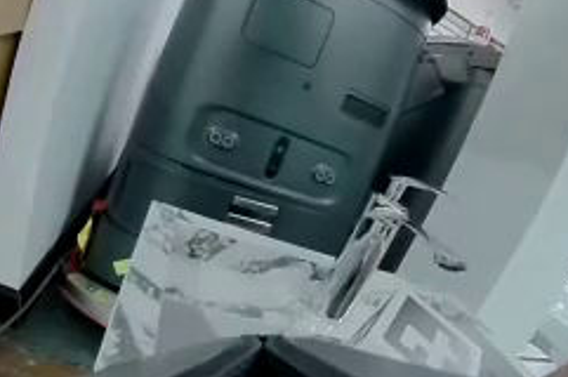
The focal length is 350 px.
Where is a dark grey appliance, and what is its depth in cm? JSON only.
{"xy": [293, 50], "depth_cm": 66.4}
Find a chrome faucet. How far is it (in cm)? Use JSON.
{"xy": [378, 227], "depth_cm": 35.1}
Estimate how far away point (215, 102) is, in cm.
67.3
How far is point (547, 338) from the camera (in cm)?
57.8
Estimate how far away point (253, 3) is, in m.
0.634
